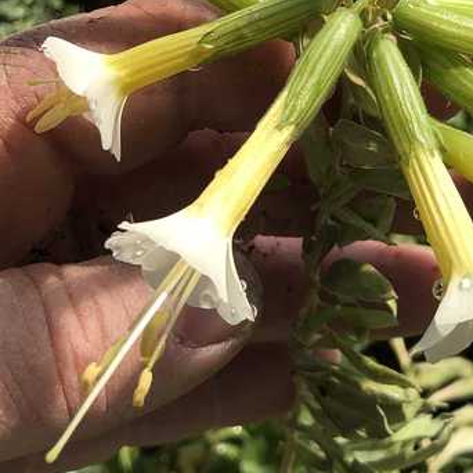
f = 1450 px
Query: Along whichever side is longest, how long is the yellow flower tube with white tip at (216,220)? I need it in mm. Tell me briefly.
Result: About 87 mm.
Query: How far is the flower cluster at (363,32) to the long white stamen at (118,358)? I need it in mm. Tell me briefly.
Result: Approximately 68 mm.
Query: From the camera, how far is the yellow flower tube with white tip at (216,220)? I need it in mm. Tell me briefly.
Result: Roughly 227 mm from the viewpoint.
